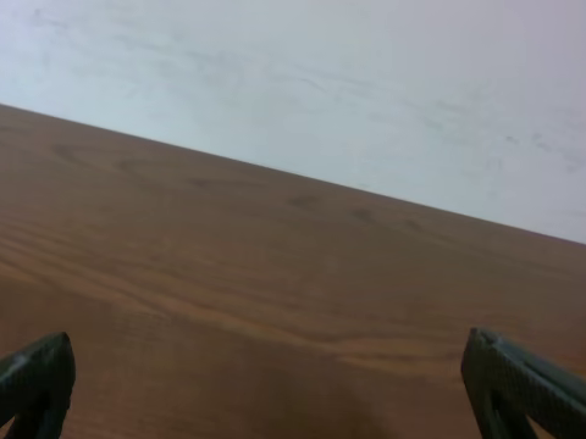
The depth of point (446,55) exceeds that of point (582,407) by 17.6in.
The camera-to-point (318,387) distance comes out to 11.6in.
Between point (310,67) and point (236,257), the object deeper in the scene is point (310,67).
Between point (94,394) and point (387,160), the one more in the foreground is point (94,394).
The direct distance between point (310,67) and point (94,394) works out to 17.8in.
